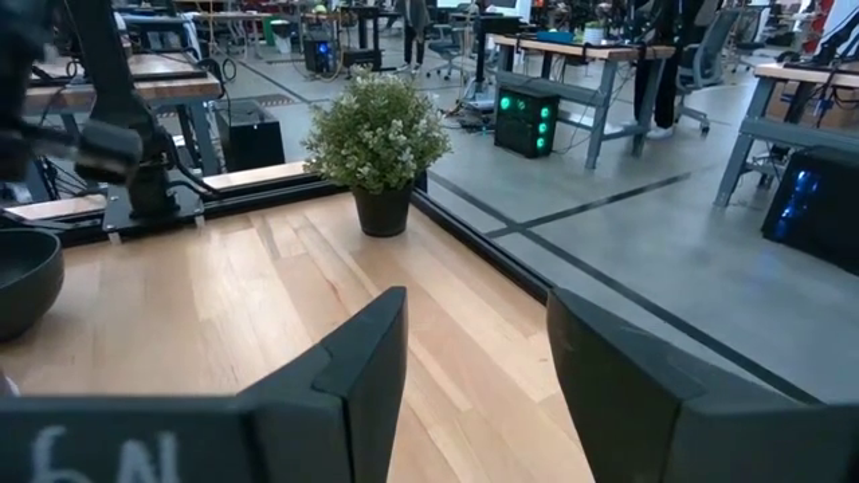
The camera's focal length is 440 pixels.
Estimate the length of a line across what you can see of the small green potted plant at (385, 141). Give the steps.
Real size: about 16.3 cm
Endpoints: (339, 185), (430, 100)
Apparent size = sqrt((430 - 339)^2 + (185 - 100)^2) = 125 px
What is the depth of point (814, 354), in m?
1.622
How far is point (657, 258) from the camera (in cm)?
219.9
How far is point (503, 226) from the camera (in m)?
2.476
